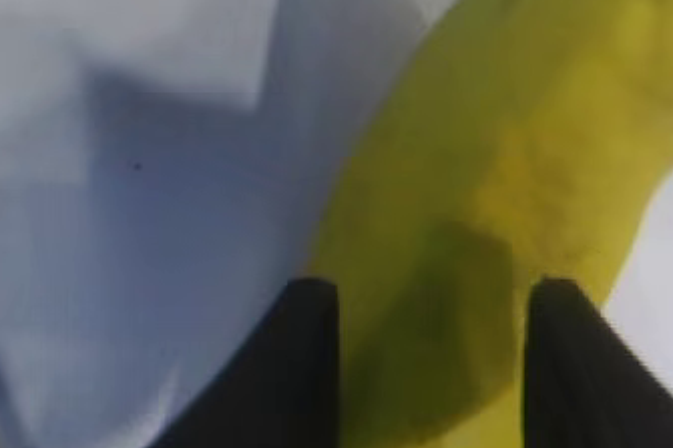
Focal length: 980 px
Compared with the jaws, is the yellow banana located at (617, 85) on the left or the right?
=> Right.
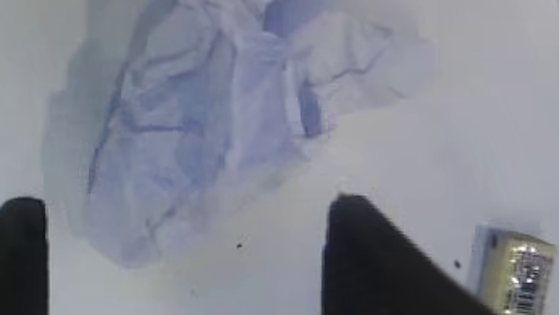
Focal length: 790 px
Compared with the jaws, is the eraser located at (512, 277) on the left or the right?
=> Right.
